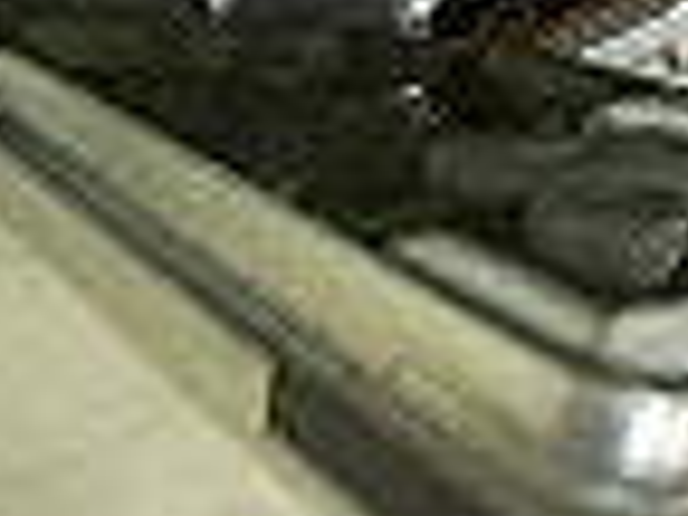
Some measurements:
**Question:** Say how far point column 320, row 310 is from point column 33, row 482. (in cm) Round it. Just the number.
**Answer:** 65

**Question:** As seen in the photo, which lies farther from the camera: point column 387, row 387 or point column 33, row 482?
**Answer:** point column 33, row 482

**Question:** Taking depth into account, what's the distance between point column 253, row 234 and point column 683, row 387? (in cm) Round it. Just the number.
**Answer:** 16

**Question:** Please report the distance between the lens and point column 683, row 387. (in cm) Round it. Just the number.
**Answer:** 21

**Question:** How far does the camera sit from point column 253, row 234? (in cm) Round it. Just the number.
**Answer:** 31

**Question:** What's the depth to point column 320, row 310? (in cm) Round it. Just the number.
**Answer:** 29

